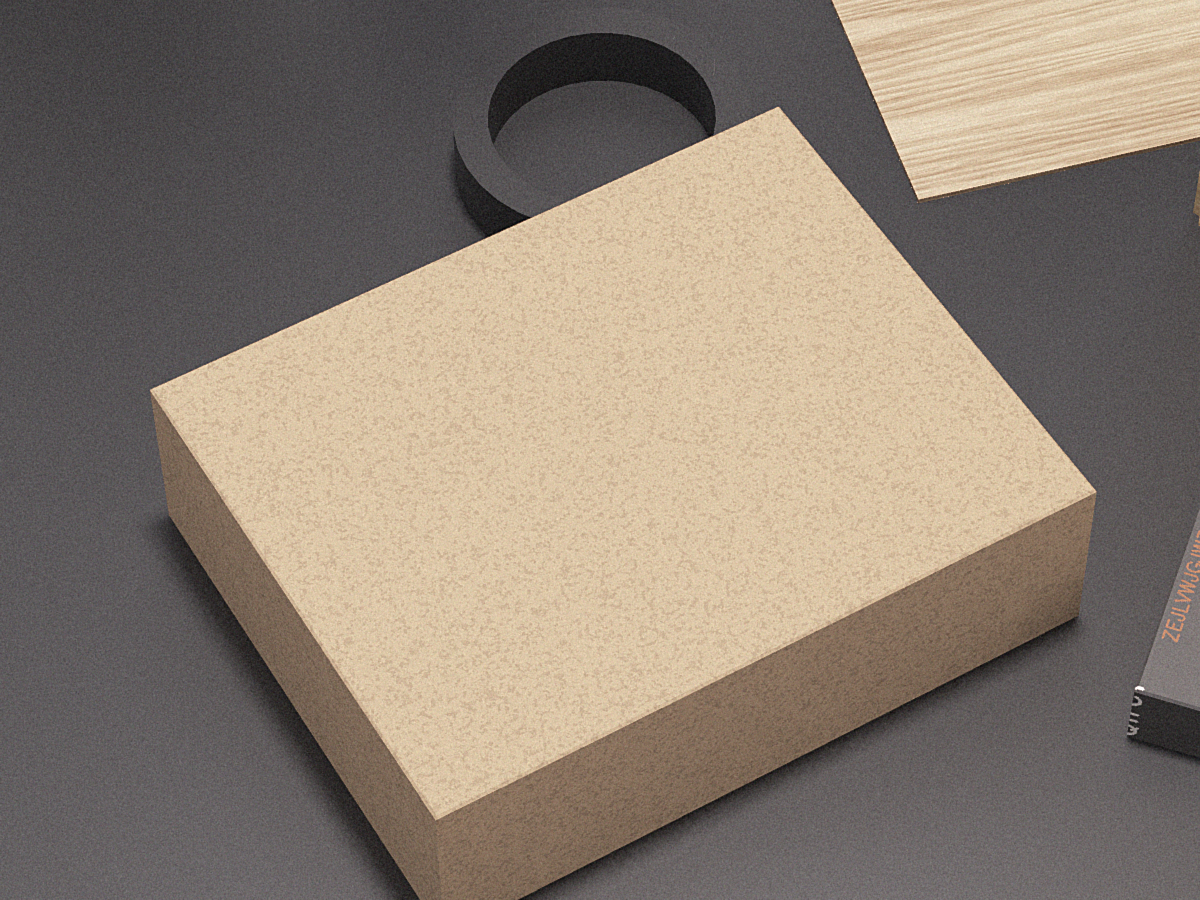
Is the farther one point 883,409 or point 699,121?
point 699,121

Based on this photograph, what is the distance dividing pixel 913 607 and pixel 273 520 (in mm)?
191

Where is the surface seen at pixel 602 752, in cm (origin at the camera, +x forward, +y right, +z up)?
(119.1, 0.1, -8.7)

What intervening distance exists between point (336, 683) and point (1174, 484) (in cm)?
28.8

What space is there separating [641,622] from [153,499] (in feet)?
0.631

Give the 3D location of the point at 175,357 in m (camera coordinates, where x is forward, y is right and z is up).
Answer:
(1.353, -0.138, 0.030)

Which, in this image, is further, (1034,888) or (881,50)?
(881,50)

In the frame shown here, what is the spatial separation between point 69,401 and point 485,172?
15.6 cm

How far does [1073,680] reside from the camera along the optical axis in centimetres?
127.4

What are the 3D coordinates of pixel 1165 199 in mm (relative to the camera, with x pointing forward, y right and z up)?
(1391, 189, 84)

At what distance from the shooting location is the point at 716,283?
128.5 centimetres

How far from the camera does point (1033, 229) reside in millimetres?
1383

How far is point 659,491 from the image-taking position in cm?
123.7

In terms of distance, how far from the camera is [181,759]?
1259mm

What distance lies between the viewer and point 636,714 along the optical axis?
1189 mm

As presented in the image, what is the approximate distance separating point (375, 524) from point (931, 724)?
18.1 cm

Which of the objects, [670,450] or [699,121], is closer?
[670,450]

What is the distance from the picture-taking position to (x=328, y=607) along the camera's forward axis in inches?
47.73

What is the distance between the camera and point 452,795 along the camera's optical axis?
1.173 metres

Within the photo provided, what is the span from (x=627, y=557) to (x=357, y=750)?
9.7cm

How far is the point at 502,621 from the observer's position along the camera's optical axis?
120.9 centimetres
